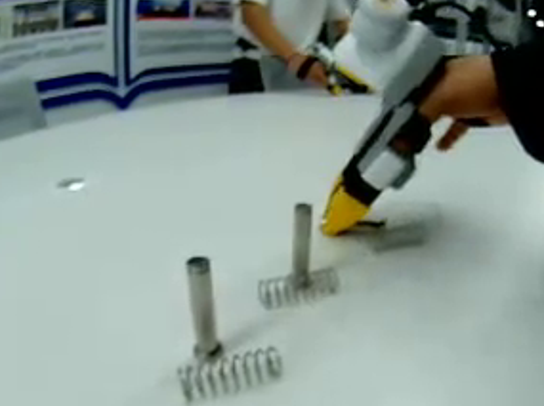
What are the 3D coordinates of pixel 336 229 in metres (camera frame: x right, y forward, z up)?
(0.055, 0.338, -0.022)

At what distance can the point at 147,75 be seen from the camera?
2339mm

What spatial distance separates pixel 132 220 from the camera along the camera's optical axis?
38.4 cm

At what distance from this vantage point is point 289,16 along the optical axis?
55.55 inches

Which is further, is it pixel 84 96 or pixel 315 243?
pixel 84 96

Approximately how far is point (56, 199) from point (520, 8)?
3652 millimetres

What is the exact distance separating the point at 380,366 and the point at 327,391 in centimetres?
3.6

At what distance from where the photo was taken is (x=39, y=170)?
571mm

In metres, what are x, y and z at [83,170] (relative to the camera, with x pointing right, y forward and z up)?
(-0.277, 0.548, 0.053)

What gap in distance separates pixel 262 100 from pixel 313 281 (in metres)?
1.033

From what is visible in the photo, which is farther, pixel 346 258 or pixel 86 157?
pixel 86 157

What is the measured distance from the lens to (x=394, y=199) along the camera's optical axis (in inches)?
17.31

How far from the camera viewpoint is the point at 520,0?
2.677 metres

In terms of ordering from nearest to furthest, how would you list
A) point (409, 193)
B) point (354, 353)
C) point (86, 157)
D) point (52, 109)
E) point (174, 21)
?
point (354, 353), point (409, 193), point (86, 157), point (52, 109), point (174, 21)

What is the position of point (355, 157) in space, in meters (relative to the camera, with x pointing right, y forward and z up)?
(0.073, 0.346, 0.041)

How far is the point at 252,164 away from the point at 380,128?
25.5cm

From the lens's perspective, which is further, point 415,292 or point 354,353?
point 415,292

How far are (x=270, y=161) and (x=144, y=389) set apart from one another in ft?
1.398

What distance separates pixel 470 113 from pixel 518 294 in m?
0.144

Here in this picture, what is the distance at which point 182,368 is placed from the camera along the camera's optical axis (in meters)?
0.198

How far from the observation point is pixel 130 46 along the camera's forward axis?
2188 mm

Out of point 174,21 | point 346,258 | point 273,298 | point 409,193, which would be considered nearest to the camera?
point 273,298

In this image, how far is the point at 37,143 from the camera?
2.501 ft
